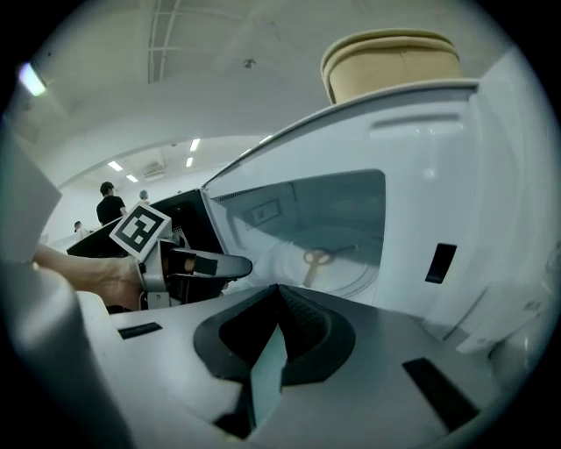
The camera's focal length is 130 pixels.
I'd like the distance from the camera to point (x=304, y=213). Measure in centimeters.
43.8 cm

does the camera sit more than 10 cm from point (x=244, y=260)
yes

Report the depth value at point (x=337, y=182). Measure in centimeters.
31.8 cm

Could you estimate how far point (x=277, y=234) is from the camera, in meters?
0.392 m

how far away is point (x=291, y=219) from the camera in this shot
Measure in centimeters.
43.8 cm

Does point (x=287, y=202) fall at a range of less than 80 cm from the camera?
yes

